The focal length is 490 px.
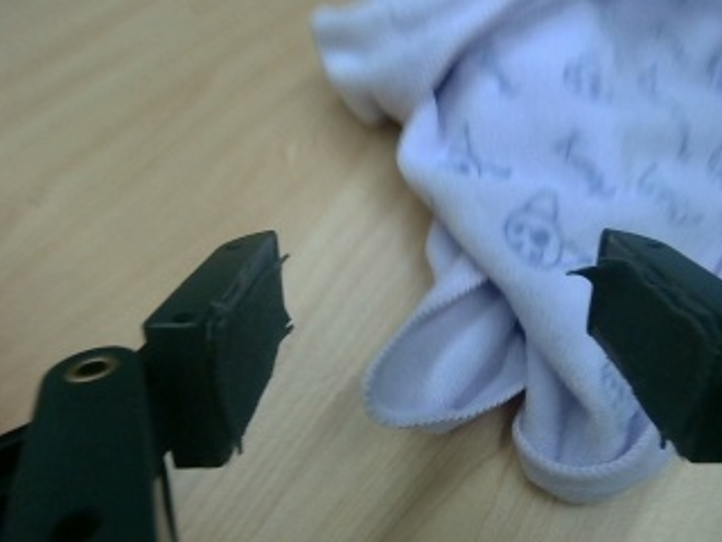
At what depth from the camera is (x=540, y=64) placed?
0.197 m

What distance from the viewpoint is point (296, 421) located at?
167 mm

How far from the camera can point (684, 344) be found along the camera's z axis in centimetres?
7.2

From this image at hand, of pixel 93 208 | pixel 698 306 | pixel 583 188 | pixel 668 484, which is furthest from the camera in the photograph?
pixel 93 208

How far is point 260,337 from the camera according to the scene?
0.092 meters

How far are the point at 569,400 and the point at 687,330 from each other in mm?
89

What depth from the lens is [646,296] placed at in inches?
3.19

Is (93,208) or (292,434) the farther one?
(93,208)

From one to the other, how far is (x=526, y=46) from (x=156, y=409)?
0.197m

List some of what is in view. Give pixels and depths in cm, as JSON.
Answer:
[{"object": "garment", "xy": [490, 373], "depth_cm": 16.7}]

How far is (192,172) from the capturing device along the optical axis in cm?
23.2

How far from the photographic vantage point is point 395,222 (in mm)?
206

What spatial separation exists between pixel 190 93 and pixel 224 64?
0.027 meters

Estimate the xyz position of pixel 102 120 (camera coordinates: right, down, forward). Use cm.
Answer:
(-13.0, -7.6, 25.8)

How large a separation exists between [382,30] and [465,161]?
6.8 centimetres

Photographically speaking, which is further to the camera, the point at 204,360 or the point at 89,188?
the point at 89,188

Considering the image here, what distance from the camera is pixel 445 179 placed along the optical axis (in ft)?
0.595

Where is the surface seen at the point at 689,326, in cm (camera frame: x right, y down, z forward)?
(5.0, 0.9, 7.1)
